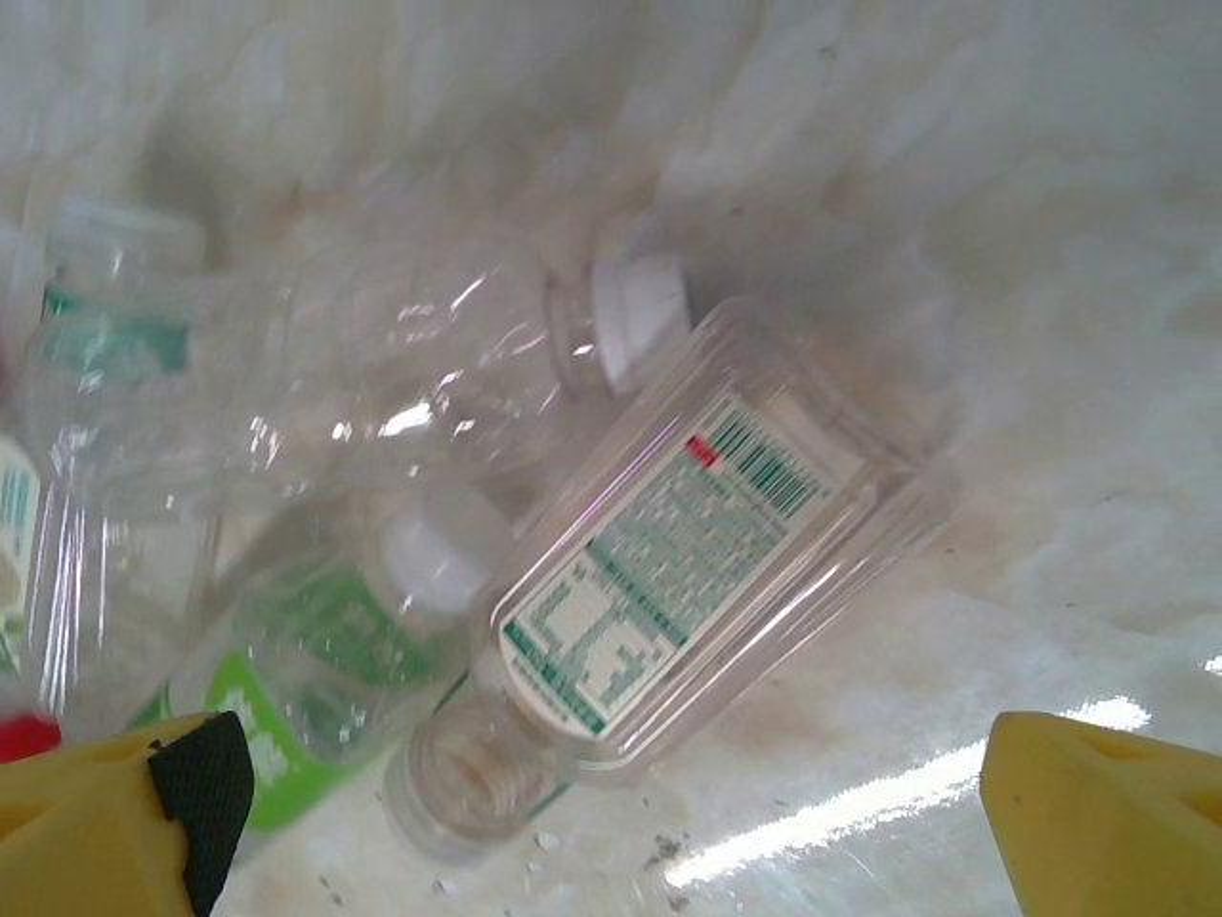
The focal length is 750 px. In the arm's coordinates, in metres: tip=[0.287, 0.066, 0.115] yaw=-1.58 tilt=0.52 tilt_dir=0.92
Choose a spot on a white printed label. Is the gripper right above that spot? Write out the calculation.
White printed label: at (716, 545)
Going straight down, the gripper lands at: (725, 625)
Gap right in the image ≈ -0.002 m
Gap up in the image ≈ 0.015 m
Image right, in the arm's axes = (cos(yaw), sin(yaw)) = (cos(-1.58), sin(-1.58)) = (-0.009, -1.000)
Image up, in the arm's axes = (-sin(yaw), cos(yaw)) = (1.000, -0.009)
Move = gap right · image right + gap up · image up = -0.002 · (-0.009, -1.000) + 0.015 · (1.000, -0.009) = (0.015, 0.002) m
New position = tip + move = (0.287, 0.066) + (0.015, 0.002) = (0.302, 0.068) m
Distance to move = √(0.015² + 0.002²) = 0.015 m
Lined up (within 0.02 m)? 0.015 < 0.02, so yes
